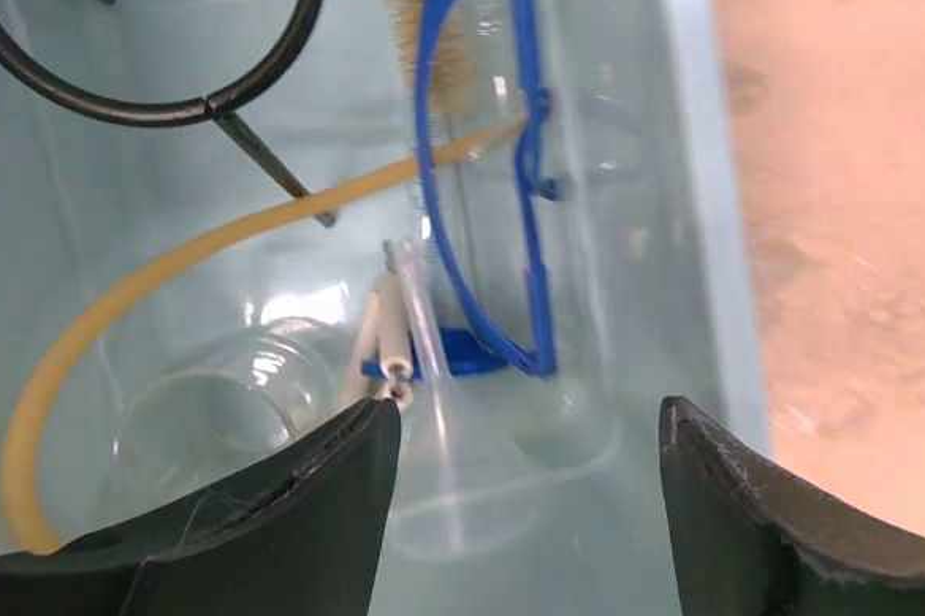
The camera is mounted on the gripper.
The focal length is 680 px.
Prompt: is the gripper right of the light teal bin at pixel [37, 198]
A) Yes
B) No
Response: A

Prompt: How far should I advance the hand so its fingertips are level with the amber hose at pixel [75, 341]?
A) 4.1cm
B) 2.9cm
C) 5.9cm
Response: C

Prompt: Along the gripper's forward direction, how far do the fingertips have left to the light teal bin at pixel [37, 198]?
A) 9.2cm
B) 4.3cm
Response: A

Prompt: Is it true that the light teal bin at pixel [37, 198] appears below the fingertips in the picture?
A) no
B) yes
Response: A

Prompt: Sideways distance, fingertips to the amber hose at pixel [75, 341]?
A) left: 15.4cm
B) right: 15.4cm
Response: A

